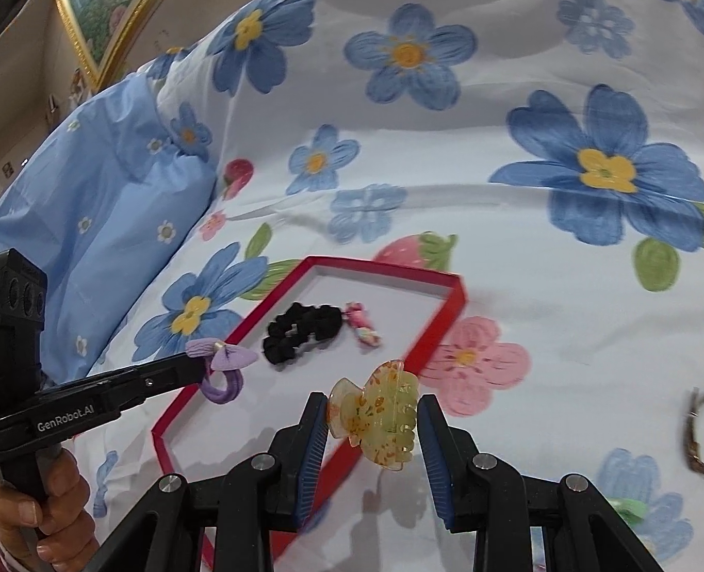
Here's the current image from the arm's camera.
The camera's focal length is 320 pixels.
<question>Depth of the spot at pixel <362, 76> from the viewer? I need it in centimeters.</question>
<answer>Depth: 39.3 centimeters.</answer>
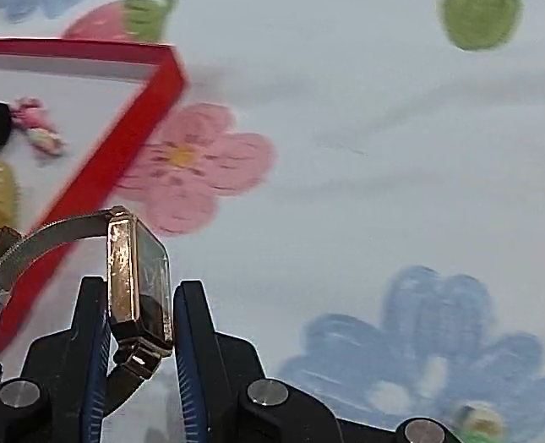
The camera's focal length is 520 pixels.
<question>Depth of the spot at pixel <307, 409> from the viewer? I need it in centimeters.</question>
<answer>Depth: 8.3 centimeters.</answer>
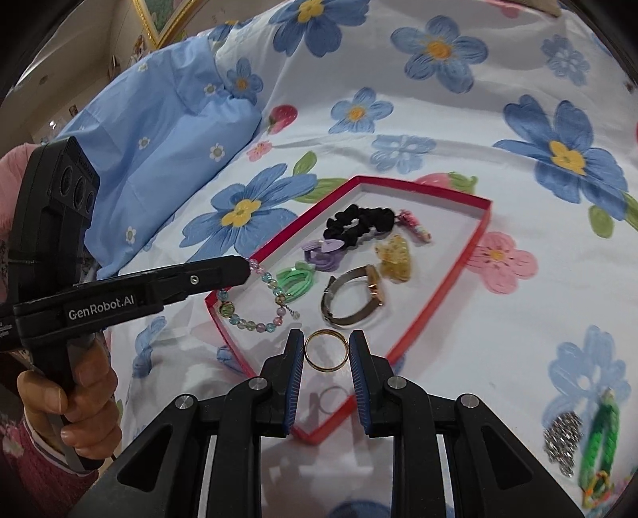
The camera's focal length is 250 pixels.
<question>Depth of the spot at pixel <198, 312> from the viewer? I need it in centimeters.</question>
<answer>Depth: 27.8 centimeters.</answer>
